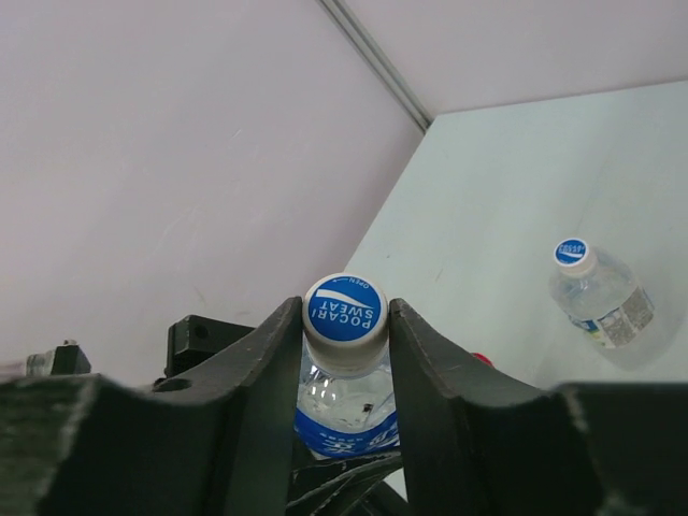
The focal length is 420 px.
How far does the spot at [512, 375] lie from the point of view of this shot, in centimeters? 53.9 cm
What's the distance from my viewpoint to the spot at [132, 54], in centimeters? 65.9 cm
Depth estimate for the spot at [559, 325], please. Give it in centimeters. 53.2 cm
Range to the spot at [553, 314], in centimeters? 54.4 cm
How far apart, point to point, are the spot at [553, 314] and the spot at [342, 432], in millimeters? 456 mm
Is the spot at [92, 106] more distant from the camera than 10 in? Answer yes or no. yes
